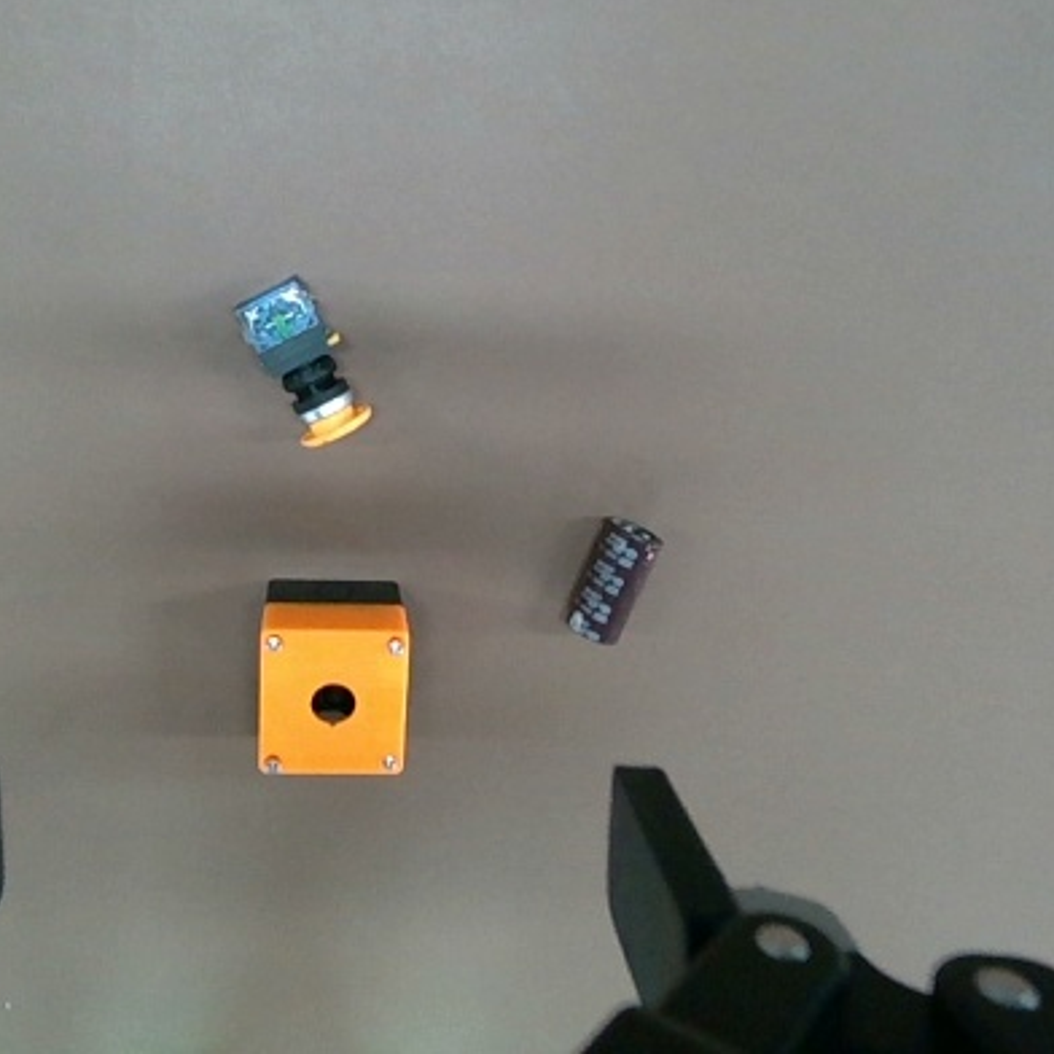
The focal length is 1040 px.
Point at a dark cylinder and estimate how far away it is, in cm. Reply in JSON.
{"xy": [611, 576], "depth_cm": 54.1}
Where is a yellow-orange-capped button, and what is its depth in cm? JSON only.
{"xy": [299, 364], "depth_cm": 50.1}
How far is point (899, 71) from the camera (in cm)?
50.9
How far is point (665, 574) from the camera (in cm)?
56.8
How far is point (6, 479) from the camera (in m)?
0.53
